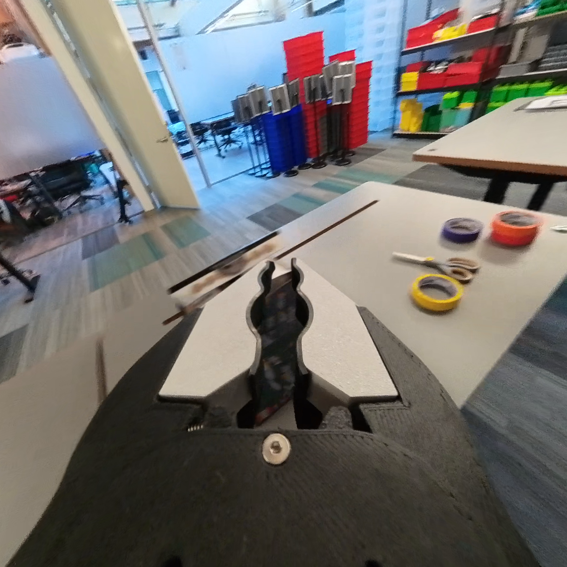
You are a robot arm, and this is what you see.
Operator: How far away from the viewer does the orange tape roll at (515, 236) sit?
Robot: 61.8 cm
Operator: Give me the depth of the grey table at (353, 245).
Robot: 77.3 cm
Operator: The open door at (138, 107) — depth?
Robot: 278.2 cm
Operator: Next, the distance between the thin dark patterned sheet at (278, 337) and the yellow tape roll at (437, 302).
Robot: 38.1 cm
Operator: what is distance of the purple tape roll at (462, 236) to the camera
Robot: 67.3 cm
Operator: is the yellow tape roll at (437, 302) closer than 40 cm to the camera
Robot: no
